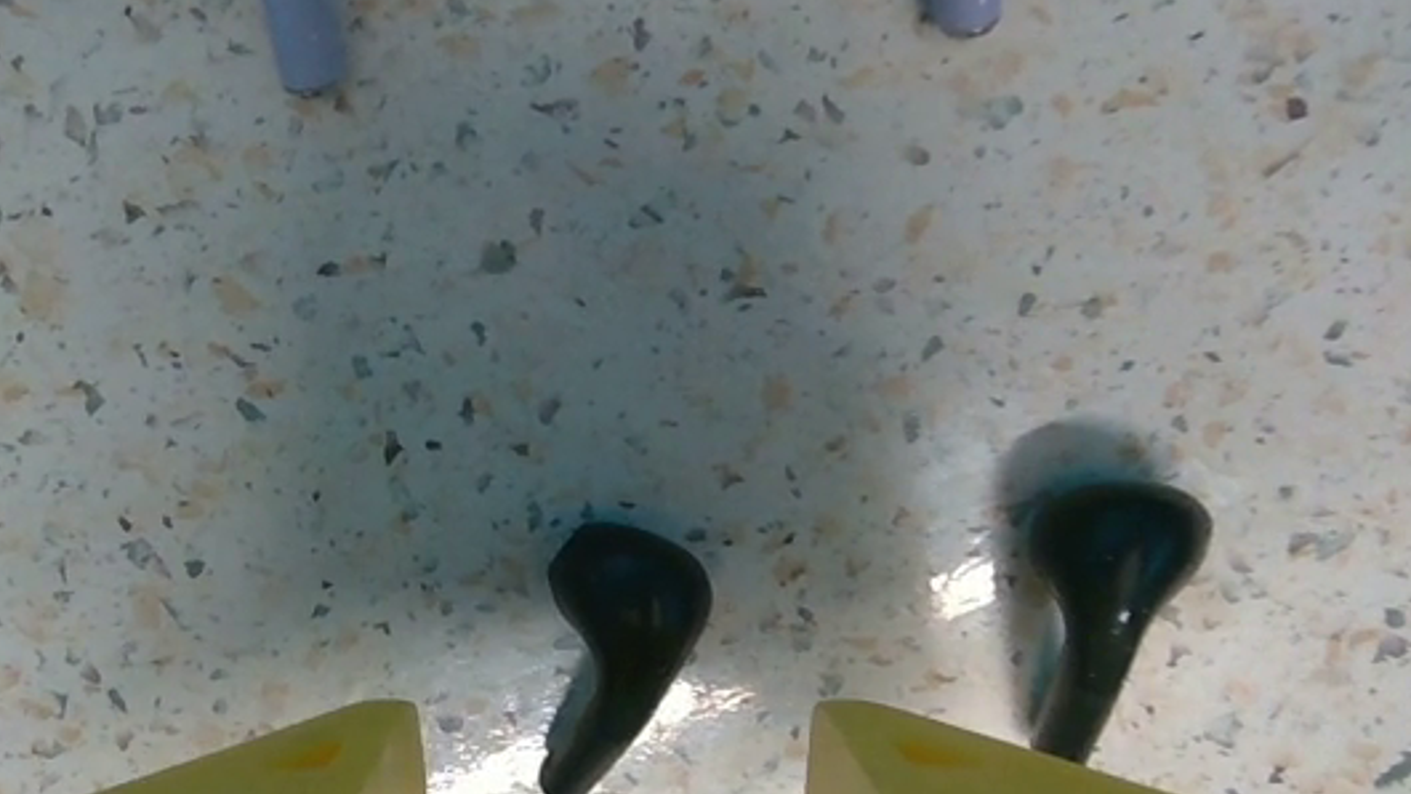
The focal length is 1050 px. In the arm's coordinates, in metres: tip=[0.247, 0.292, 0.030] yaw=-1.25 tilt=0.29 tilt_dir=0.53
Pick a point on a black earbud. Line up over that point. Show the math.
Black earbud: at (634, 595)
Going straight down, the gripper lands at: (620, 705)
Offset right in the picture: about 0.002 m
Offset up in the picture: about 0.012 m
Picture right, in the arm's axes = (cos(yaw), sin(yaw)) = (cos(-1.25), sin(-1.25)) = (0.315, -0.949)
Picture up, in the arm's axes = (-sin(yaw), cos(yaw)) = (0.949, 0.315)
Move = offset right * picture right + offset up * picture up = 0.002 * (0.315, -0.949) + 0.012 * (0.949, 0.315) = (0.012, 0.002) m
Target = tip + move = (0.247, 0.292) + (0.012, 0.002) = (0.259, 0.294) m
Distance to move = sqrt(0.012^2 + 0.002^2) = 0.012 m
Lined up already (within 0.02 m)? 0.012 < 0.02, so yes
